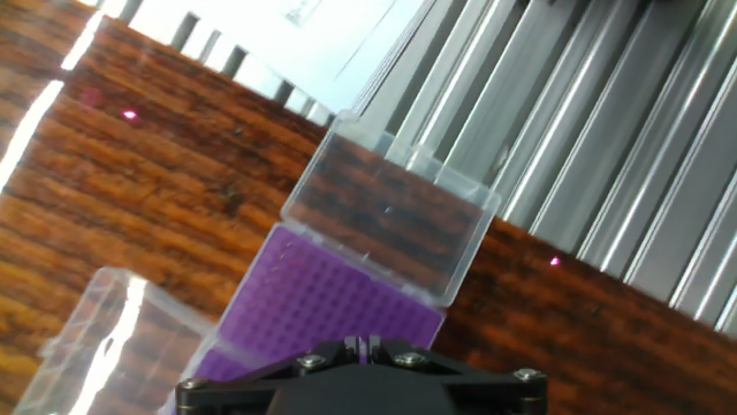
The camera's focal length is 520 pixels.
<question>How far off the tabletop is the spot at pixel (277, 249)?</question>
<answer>4.2 cm</answer>
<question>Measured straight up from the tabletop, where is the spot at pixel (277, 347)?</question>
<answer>4.4 cm</answer>
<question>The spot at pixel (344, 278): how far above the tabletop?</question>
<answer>4.3 cm</answer>
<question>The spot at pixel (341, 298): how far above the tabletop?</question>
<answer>4.4 cm</answer>
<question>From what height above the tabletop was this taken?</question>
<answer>36.6 cm</answer>
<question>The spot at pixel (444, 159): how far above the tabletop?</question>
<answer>0.0 cm</answer>
